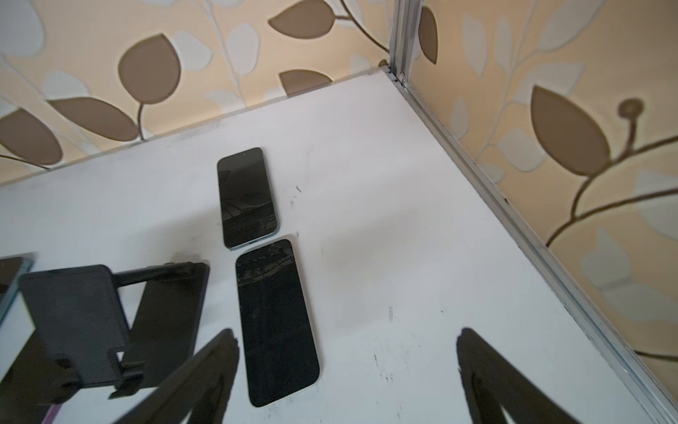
**Question:** please estimate depth for the pale-edged phone at [275, 322]
[1] 15.4 centimetres [2] 5.5 centimetres [3] 9.2 centimetres [4] 25.8 centimetres
**Answer:** 4

**Question:** Work out how far the spot at [545, 382] is from the camera's viewpoint.
[1] 43.0 centimetres [2] 155.6 centimetres [3] 22.6 centimetres [4] 81.8 centimetres
**Answer:** 3

**Question:** Quick one: depth of the empty black stand at [77, 322]?
[1] 9.9 centimetres [2] 18.0 centimetres
**Answer:** 2

**Question:** Checking: how far is the pale-edged phone at [275, 322] from the empty black stand at [77, 322]?
[1] 15.4 centimetres [2] 28.8 centimetres
**Answer:** 1

